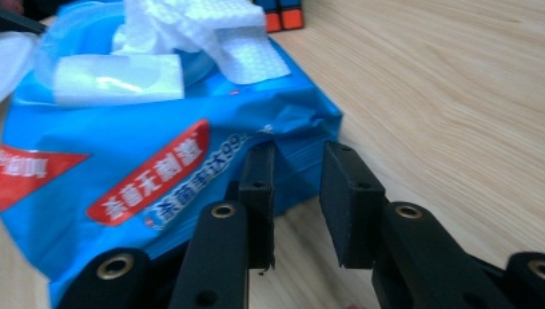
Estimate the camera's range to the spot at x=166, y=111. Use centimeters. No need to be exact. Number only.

11

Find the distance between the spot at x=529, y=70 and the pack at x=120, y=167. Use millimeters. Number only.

222

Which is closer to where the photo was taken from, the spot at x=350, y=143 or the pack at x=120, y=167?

pack at x=120, y=167

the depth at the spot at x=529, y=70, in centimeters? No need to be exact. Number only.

17

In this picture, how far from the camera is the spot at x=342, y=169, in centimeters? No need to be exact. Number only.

8

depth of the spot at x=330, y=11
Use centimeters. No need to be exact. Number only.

25

